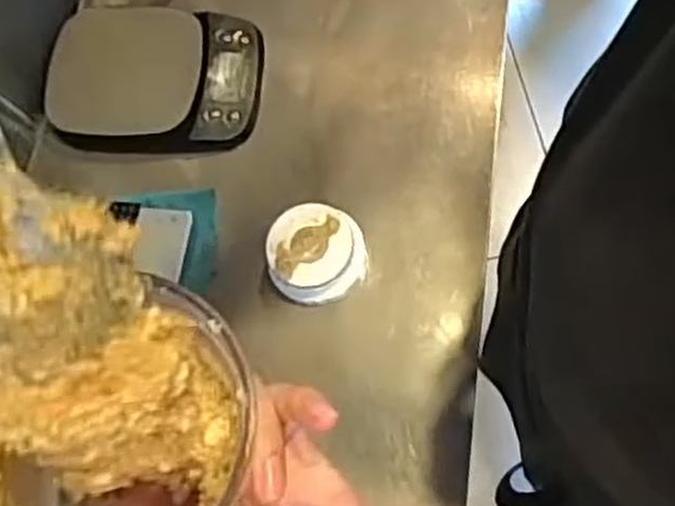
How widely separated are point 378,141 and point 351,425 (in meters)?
0.272

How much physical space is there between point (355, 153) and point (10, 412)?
23.50 inches

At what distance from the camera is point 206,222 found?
31.74 inches

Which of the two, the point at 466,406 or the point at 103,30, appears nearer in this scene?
the point at 466,406

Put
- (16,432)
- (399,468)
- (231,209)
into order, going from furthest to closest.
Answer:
1. (231,209)
2. (399,468)
3. (16,432)

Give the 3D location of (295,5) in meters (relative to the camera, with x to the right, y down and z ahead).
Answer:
(-0.043, -0.261, 0.862)

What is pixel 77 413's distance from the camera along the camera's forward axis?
0.245m

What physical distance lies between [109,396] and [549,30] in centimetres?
149.0

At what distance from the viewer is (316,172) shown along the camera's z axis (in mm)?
815

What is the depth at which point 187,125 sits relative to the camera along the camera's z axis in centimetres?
82.7

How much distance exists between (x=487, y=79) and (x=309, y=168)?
20.2 cm

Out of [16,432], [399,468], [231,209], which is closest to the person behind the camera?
[16,432]

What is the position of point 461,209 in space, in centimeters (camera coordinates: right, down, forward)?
(12.2, -4.3, 78.8)

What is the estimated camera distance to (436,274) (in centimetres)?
77.0

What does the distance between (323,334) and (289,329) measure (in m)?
0.030

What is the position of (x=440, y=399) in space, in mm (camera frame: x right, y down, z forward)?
(94, 127, 738)

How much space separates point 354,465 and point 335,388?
0.066 meters

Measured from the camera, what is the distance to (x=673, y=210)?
0.908 feet

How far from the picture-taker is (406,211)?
791 mm

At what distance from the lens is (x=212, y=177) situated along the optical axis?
830 mm

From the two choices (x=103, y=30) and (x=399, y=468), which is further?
(x=103, y=30)

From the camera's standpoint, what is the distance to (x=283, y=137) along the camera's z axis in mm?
828
